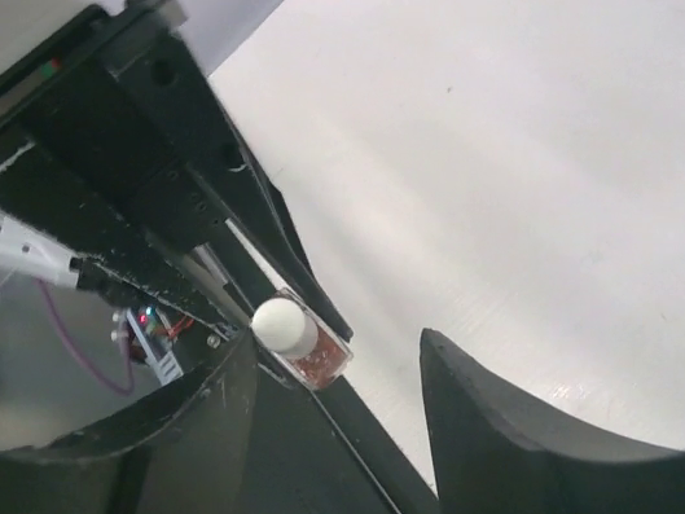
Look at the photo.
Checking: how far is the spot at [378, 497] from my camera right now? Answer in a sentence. Relative to the camera, the spot at [378, 497] sits at a depth of 411 millimeters.
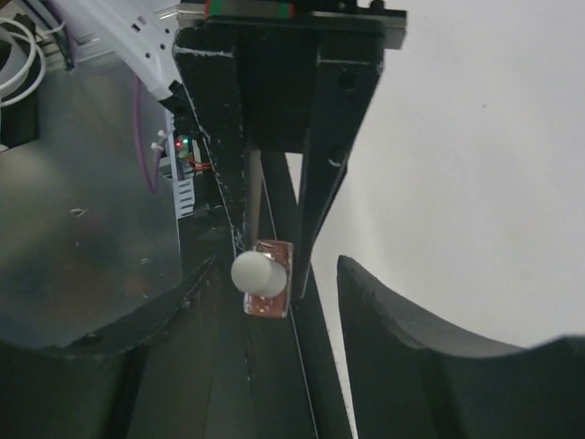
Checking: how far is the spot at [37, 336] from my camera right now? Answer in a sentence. Relative to the camera, the spot at [37, 336] sits at a depth of 498 millimeters.
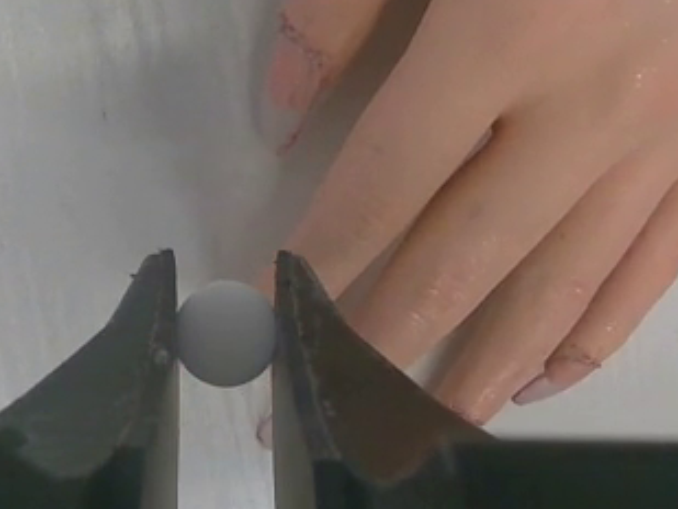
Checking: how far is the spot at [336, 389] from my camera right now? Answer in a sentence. Relative to the camera, the spot at [336, 389] sits at a depth of 90 millimeters.
